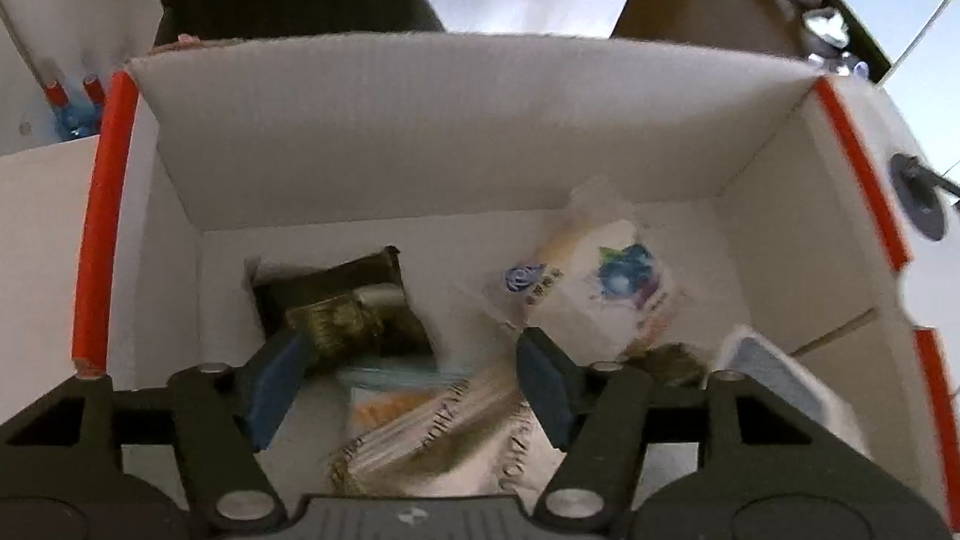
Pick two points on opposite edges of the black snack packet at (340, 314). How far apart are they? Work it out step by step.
True span ≈ 3.5 cm
Opposite edges: (328, 268), (352, 359)
Span in pixels = sqrt((352 - 328)^2 + (359 - 268)^2) = 94 px
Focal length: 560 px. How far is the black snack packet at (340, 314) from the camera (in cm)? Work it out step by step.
Distance = focal length * true span / span in pixels = 560 * 3.5 / 94 = 20.9 cm
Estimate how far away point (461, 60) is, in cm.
17.3
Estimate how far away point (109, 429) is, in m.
0.073
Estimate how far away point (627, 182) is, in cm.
25.1
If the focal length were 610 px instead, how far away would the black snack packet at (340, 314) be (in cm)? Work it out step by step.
Distance = focal length * true span / span in pixels = 610 * 3.5 / 94 = 22.7 cm
